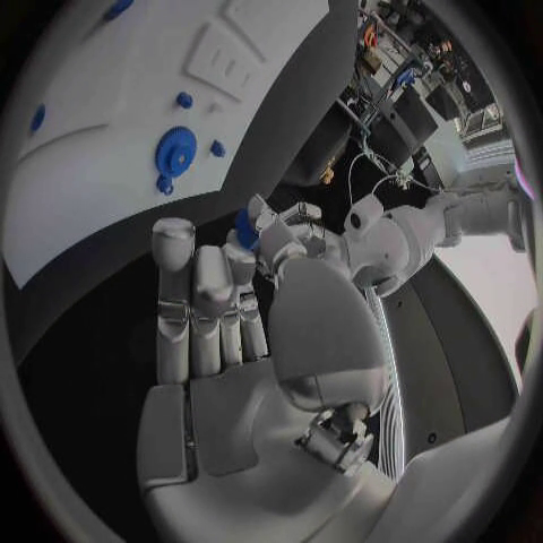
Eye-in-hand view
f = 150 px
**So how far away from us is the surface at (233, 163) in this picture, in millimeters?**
301

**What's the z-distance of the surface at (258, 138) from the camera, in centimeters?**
30.2

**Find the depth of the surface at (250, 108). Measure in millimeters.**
204

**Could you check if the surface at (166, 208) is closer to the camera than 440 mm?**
yes

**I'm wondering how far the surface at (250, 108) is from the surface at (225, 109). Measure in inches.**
2.2

